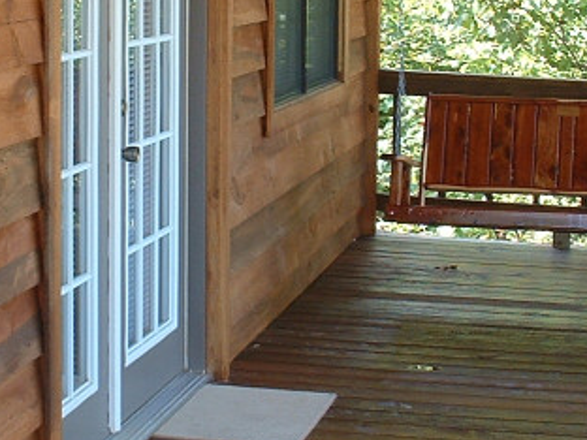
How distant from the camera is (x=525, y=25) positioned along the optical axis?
16328mm

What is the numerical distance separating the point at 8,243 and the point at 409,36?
1301 cm

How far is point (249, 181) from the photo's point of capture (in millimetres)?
6082

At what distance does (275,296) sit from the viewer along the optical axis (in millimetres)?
6715

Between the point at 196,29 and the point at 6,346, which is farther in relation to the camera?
the point at 196,29

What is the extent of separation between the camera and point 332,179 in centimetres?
785

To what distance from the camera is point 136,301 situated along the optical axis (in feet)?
16.8

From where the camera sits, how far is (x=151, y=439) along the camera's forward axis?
199 inches

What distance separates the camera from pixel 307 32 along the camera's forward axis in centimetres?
717

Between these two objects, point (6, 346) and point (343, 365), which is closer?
point (6, 346)

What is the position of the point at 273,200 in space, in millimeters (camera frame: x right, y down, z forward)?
(-81, -81, 6570)

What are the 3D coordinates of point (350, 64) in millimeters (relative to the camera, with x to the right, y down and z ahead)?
(290, -783, 8128)

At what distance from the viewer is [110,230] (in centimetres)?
477

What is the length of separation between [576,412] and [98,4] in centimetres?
219

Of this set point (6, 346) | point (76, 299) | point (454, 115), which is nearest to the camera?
point (6, 346)

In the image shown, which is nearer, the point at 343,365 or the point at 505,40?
the point at 343,365

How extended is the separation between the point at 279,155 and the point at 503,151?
1115 millimetres

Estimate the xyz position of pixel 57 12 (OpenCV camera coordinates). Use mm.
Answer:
(-576, -507, 3906)

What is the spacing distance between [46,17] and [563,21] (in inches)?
512

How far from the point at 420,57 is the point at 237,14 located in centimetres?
1073

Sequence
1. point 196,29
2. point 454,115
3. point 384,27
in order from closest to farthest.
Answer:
1. point 196,29
2. point 454,115
3. point 384,27

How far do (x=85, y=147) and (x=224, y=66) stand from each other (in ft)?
3.57

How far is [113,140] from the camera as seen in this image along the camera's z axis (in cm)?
476
